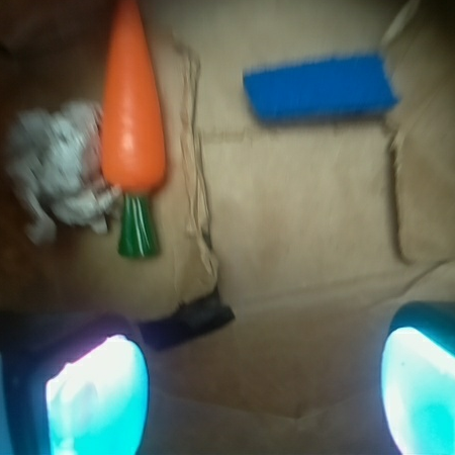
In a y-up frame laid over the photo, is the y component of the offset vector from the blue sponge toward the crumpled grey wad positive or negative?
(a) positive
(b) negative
b
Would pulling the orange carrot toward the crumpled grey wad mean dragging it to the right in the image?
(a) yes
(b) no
b
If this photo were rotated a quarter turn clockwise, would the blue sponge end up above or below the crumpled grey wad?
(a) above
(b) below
b
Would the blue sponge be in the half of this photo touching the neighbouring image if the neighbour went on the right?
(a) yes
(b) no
a
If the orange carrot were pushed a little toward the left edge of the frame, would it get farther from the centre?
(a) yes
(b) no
a
